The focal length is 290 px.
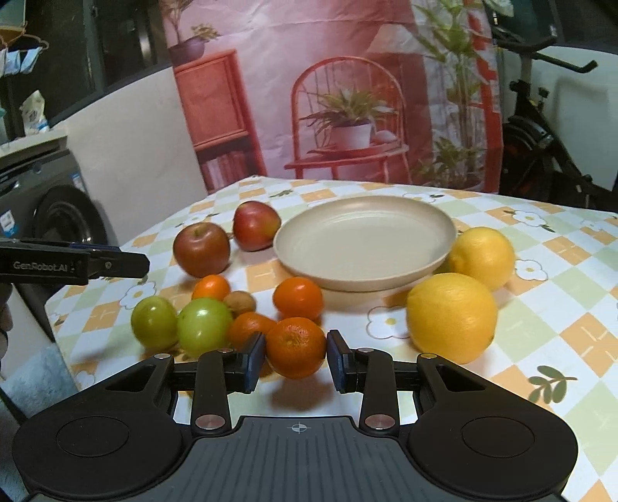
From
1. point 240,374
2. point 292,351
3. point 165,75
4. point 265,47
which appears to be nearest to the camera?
point 240,374

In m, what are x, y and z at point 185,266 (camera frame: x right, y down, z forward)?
(-0.123, -0.004, 0.307)

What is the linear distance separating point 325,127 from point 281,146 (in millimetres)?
162

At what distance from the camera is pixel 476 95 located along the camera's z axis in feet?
2.745

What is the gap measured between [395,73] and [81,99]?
58.55 inches

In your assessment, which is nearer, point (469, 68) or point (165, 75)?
point (469, 68)

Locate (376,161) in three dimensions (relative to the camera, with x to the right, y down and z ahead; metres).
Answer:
(0.292, -0.392, 0.964)

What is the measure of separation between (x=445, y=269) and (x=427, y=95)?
947 mm

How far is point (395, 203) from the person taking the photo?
357 mm

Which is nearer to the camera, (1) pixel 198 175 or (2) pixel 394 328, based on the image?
(2) pixel 394 328

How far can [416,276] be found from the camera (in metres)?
0.222

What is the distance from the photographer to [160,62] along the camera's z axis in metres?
0.943

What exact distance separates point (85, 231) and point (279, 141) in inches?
36.99

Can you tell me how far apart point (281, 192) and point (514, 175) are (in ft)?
3.815

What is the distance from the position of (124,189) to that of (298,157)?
0.842 m

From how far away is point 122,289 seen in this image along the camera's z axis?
350 millimetres

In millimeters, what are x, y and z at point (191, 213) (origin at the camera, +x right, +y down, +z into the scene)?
(-213, -116, 560)

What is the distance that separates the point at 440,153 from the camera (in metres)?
0.967

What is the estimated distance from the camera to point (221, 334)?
20.1cm

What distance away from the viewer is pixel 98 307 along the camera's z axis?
1.047 feet

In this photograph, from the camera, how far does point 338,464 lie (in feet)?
0.148

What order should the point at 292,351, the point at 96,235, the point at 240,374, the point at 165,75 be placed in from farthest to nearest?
the point at 96,235
the point at 165,75
the point at 292,351
the point at 240,374
